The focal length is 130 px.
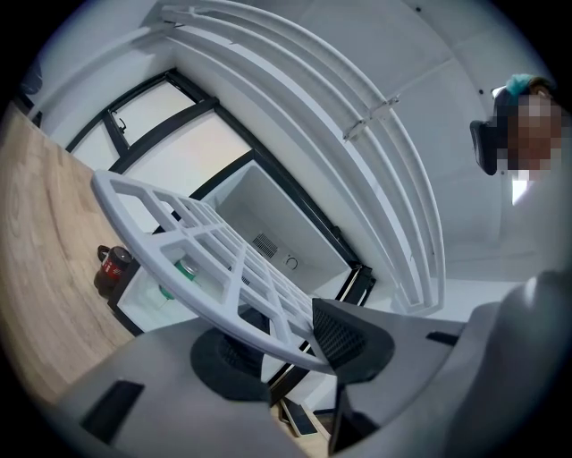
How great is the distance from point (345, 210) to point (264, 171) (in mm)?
889

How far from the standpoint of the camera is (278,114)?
783 mm

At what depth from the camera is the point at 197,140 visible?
0.837m

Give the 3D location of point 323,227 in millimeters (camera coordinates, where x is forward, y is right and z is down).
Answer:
(313, 85, -6)

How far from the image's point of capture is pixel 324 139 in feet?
2.869

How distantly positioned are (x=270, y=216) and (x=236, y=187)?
14.0 cm

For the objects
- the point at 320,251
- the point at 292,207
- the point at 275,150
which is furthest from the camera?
the point at 275,150

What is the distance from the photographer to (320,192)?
3.391 ft

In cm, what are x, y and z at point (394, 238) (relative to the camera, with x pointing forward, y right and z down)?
(108.1, 102.1, 7.6)

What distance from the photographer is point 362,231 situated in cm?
103.4

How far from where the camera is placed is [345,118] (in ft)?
2.127

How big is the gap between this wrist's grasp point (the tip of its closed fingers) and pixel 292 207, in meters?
0.211

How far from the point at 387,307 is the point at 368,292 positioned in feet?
0.922

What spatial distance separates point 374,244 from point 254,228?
1087mm

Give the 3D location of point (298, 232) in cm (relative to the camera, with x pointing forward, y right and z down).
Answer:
(35.9, 2.9, 0.5)

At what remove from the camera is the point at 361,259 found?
1.324m

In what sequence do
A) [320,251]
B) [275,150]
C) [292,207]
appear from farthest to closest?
[275,150] > [320,251] > [292,207]

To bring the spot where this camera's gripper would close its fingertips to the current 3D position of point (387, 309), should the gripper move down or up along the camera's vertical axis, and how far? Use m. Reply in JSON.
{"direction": "down", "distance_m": 0.781}

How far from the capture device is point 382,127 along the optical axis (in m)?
0.572

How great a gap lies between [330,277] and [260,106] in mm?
1106

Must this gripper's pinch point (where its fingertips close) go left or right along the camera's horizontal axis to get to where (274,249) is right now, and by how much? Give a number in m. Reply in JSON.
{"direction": "left", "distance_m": 0.052}

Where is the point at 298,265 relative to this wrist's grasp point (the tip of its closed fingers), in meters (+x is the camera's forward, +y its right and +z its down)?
(0.393, 0.037, 0.080)

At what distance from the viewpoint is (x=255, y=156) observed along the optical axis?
0.855ft

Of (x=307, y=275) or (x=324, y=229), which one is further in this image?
(x=307, y=275)

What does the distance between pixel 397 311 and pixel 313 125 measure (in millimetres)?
2271

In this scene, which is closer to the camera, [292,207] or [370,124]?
[292,207]

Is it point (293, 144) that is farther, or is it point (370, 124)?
point (293, 144)
